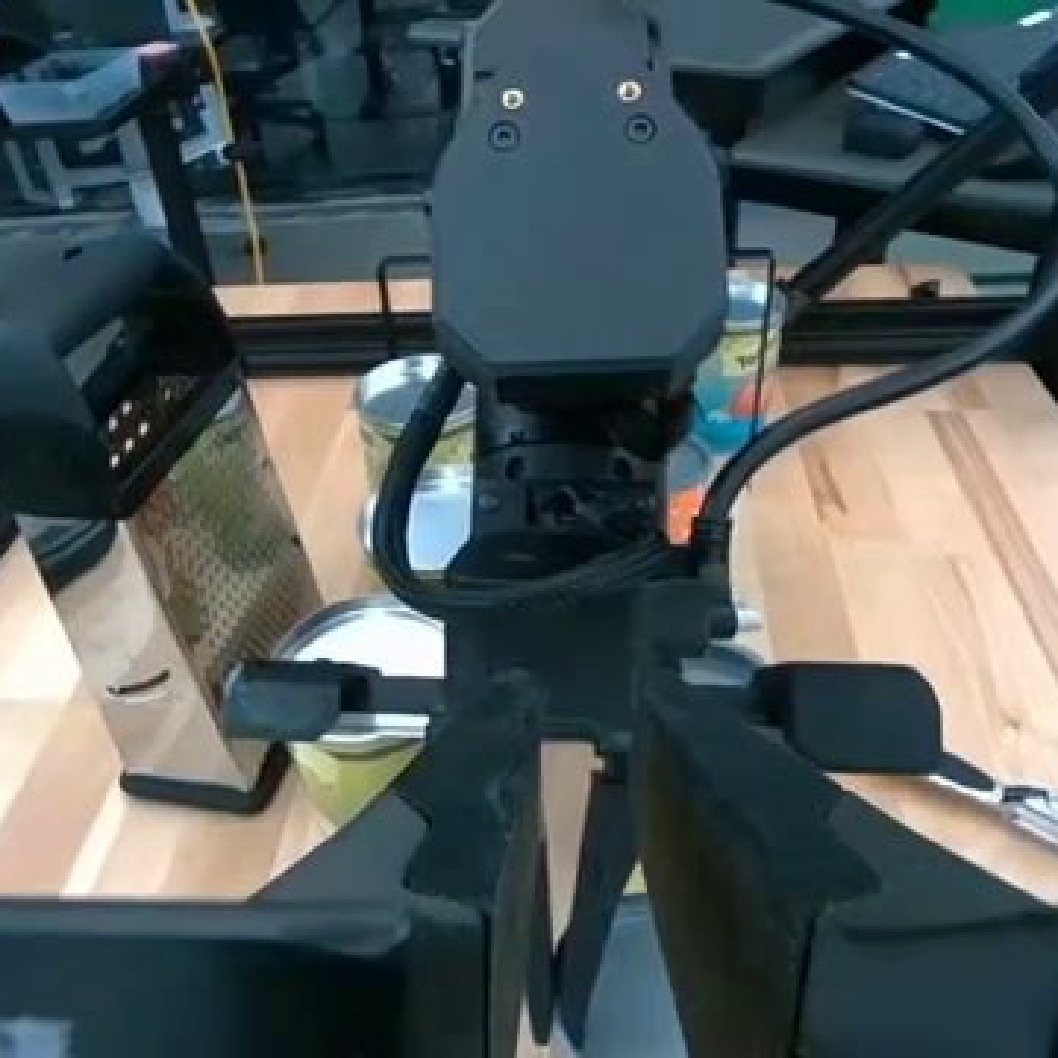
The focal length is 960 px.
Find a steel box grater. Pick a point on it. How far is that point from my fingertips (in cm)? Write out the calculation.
Where the fingertips would meet: pixel (578, 705), depth ≈ 11.0 cm
Steel box grater: pixel (124, 454), depth ≈ 35.7 cm
Ahead = object depth - fingertip depth = 35.7 - 11.0 = 24.7 cm
Right of the fingertips ≈ -14.7 cm
Down from the fingertips ≈ -5.1 cm
Distance = √(ahead² + right² + down²) = √(24.7² + (-14.7)² + (-5.1)²) = 29.2 cm
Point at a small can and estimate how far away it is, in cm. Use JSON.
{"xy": [386, 395], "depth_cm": 46.4}
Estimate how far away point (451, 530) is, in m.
0.427
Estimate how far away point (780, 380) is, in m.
0.721
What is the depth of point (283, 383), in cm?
77.2
